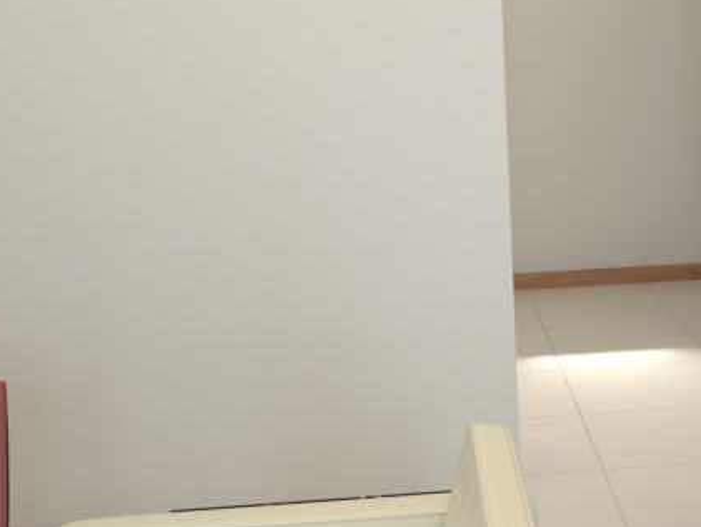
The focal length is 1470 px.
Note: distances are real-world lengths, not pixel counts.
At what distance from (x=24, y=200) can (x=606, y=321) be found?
3.59m

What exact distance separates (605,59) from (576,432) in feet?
10.2

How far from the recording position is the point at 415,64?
5012 mm

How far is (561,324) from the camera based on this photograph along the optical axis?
7736mm

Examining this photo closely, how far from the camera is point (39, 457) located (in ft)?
17.4

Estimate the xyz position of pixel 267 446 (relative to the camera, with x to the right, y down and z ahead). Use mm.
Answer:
(-273, 610, 5270)

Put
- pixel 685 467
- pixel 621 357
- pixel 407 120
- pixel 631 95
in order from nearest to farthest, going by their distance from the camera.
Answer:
pixel 407 120 < pixel 685 467 < pixel 621 357 < pixel 631 95

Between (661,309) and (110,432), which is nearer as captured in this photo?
(110,432)

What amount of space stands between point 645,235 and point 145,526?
5896 mm

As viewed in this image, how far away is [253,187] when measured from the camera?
16.8ft

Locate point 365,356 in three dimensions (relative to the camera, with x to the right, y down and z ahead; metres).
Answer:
(0.06, 0.31, 5.20)

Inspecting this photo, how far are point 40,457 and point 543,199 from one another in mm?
4014

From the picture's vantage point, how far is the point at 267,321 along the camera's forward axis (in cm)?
519

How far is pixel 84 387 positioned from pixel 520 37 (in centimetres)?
401

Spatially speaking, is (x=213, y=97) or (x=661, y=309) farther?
(x=661, y=309)

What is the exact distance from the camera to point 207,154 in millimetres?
5093

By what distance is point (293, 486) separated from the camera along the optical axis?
17.4 feet

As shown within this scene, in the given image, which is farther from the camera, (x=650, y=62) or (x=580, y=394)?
(x=650, y=62)

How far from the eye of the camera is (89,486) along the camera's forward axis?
5.31m

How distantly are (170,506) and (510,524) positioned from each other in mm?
3021

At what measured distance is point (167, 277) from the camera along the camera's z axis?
517 cm

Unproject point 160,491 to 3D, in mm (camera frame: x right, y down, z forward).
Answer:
(-629, 754, 5308)

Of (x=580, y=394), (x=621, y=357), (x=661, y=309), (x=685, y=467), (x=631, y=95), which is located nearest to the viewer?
(x=685, y=467)
